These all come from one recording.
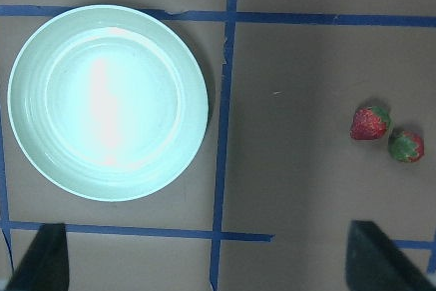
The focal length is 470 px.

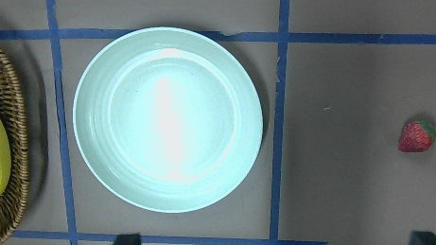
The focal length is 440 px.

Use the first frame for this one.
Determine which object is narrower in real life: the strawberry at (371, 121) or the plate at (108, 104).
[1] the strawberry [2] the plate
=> [1]
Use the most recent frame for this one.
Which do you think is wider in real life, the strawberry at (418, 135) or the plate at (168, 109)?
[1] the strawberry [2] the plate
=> [2]
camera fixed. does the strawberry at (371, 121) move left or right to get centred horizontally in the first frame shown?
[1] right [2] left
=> [2]
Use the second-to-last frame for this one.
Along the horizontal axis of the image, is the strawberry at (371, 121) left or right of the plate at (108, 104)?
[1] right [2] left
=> [1]
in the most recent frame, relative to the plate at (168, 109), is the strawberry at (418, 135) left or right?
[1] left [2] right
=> [2]
